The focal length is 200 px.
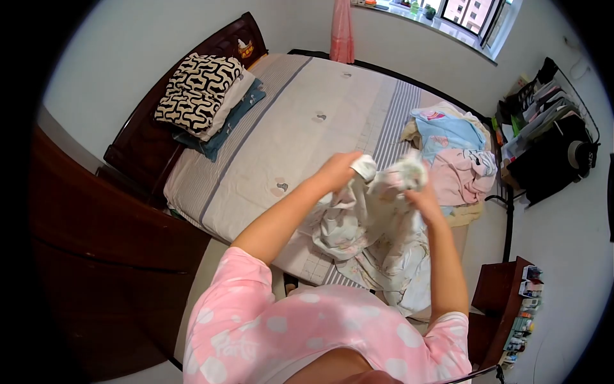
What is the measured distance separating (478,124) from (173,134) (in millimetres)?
2121

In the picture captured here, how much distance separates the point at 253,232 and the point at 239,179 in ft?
3.139

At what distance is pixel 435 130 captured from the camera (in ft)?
3.093

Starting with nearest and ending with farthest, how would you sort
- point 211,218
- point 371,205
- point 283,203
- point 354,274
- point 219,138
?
1. point 283,203
2. point 371,205
3. point 354,274
4. point 211,218
5. point 219,138

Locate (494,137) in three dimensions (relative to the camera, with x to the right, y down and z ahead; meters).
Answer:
(2.248, -0.801, 1.768)

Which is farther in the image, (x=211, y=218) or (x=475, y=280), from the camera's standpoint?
(x=475, y=280)

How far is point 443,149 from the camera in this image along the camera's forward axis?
3.014 ft

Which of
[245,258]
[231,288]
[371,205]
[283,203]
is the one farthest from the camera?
[371,205]

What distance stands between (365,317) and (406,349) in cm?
9.7

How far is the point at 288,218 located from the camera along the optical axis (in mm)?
392

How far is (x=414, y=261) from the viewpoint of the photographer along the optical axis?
98.4 centimetres

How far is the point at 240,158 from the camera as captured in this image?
1276 millimetres

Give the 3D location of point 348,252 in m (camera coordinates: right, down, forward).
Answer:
(0.103, 0.238, 0.837)

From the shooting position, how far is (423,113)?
1.044 m

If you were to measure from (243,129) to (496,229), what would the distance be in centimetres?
258.2

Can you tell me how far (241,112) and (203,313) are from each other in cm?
148.1

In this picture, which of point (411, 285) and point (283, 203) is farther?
point (411, 285)

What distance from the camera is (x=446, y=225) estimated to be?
37.3 cm

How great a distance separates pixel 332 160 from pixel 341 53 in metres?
2.250

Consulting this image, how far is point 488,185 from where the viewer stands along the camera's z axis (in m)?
0.892

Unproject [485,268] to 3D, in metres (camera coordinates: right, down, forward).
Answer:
(1.417, 0.620, 1.216)

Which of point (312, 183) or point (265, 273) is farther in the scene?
point (312, 183)

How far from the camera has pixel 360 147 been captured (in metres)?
1.269
